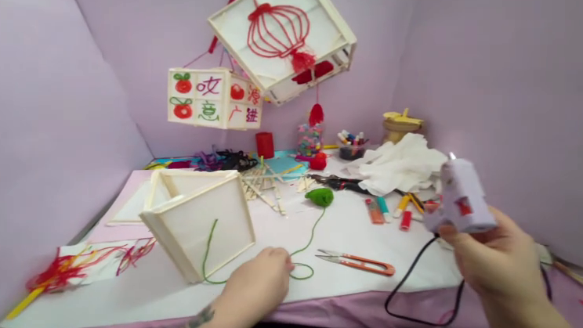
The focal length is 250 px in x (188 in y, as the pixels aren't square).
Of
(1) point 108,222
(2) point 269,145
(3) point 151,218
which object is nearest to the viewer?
(3) point 151,218

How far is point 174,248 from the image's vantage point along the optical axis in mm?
300

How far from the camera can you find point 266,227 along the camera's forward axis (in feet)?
1.53

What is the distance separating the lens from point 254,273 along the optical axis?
28.4 centimetres

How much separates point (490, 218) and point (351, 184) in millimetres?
379

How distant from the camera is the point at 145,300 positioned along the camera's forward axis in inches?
13.47

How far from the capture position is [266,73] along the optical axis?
46.9 cm

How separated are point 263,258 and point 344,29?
50.4 centimetres

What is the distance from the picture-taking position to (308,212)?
51.1 centimetres

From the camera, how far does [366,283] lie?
1.121ft

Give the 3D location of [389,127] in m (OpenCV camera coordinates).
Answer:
(0.250, -0.122, 0.655)

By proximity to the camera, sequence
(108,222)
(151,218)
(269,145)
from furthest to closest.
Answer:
(269,145), (108,222), (151,218)

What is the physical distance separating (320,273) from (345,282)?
0.04m

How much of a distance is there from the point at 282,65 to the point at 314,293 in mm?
502

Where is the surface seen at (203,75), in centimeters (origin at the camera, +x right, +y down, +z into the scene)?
(-18.3, -24.1, 51.9)

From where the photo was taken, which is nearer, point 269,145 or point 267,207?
point 267,207

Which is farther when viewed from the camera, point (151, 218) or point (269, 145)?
point (269, 145)

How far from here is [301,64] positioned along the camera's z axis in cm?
45.1

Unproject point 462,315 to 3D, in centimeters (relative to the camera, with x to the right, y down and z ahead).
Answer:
(23.7, 28.1, 33.4)

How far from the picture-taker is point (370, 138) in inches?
30.31

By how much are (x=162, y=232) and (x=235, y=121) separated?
14.50 inches

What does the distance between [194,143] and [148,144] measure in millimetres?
151
